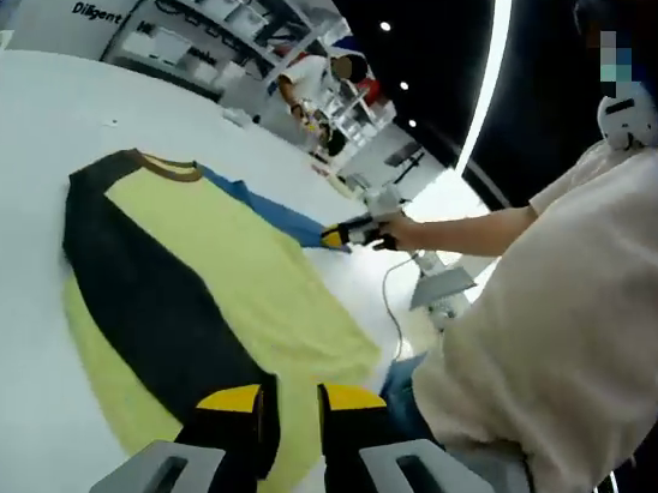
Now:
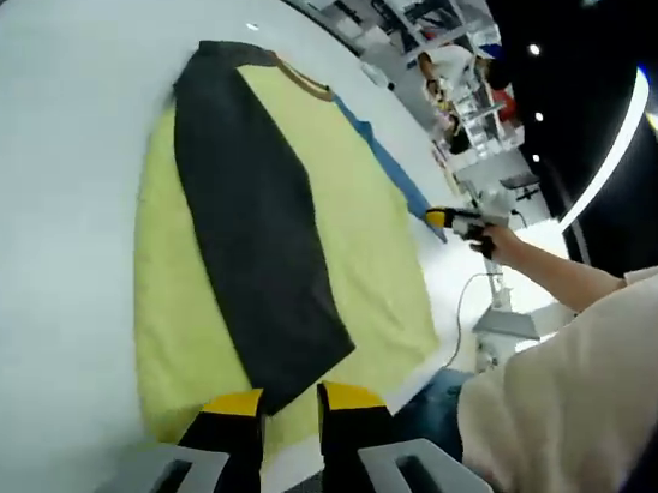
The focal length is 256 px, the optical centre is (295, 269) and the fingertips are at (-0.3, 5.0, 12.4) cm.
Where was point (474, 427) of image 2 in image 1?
[435, 407]
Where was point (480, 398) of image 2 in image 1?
[431, 379]
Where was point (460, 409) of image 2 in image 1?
[417, 397]
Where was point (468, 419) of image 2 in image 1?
[427, 402]
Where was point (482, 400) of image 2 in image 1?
[433, 380]
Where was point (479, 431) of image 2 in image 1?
[440, 408]
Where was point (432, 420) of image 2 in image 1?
[398, 413]
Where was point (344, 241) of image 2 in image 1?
[253, 317]
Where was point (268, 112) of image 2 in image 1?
[148, 233]
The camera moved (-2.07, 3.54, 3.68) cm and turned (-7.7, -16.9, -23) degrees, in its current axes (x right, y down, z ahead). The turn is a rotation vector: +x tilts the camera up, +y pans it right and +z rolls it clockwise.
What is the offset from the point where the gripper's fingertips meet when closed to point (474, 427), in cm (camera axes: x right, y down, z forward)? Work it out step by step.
Same point in image 1: (435, 407)
Lens distortion: too large to triangulate
Estimated depth ≈ 15.8 cm
Right of the camera ≈ 16.6 cm
Down from the camera ≈ 14.7 cm
Offset = (right, down, depth) − fingertips = (16.6, 14.7, 15.8) − (-0.3, 5.0, 12.4) = (16.9, 9.7, 3.4) cm
Would closing now pinch that exact spot? no
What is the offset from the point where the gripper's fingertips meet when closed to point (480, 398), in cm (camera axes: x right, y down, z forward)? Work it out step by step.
Same point in image 1: (431, 379)
Lens distortion: too large to triangulate
Estimated depth ≈ 18.8 cm
Right of the camera ≈ 19.3 cm
Down from the camera ≈ 13.5 cm
Offset = (right, down, depth) − fingertips = (19.3, 13.5, 18.8) − (-0.3, 5.0, 12.4) = (19.6, 8.5, 6.4) cm
Would closing now pinch that exact spot? no
